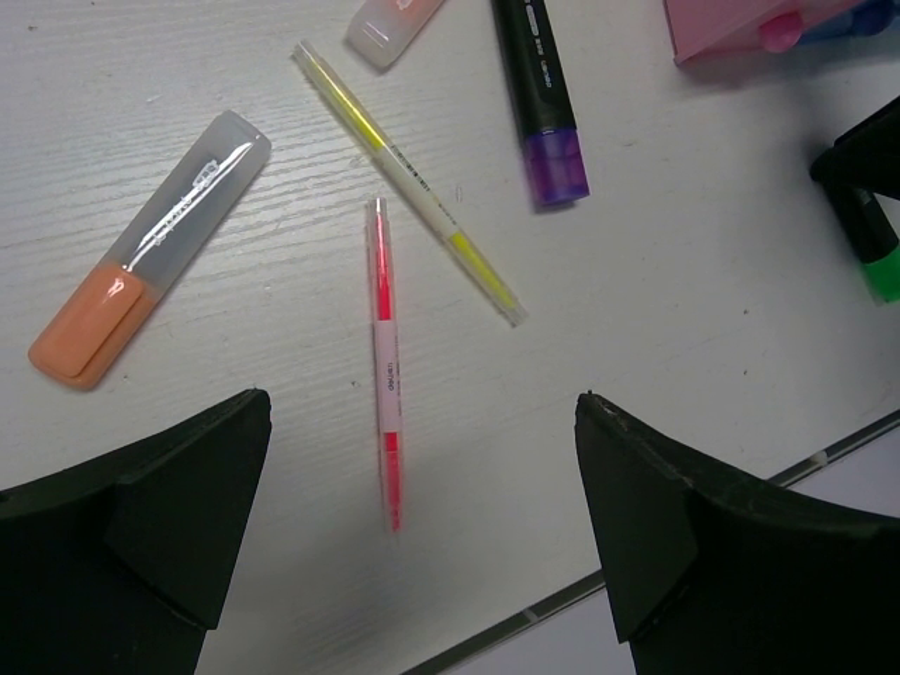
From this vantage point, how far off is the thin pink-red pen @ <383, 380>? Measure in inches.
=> 9.4 in
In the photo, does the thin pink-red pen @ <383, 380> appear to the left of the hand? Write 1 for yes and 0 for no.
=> 1
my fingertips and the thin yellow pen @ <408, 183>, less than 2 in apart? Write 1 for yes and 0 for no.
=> 0
